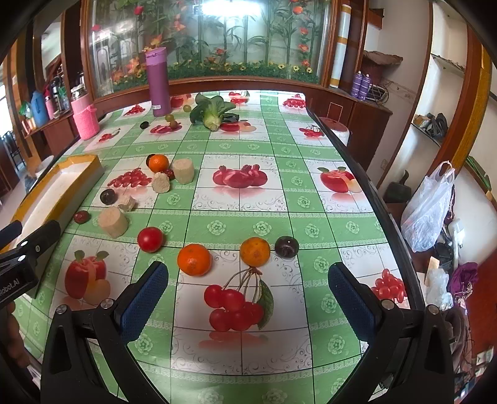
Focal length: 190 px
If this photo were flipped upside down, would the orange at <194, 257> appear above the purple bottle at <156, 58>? Yes.
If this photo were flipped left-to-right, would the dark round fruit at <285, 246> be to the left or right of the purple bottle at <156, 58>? Left.
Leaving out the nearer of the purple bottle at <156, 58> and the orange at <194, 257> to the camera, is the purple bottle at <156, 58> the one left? Yes.
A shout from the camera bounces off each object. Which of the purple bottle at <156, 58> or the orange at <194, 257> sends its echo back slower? The purple bottle.
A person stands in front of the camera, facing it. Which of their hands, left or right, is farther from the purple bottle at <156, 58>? Left.
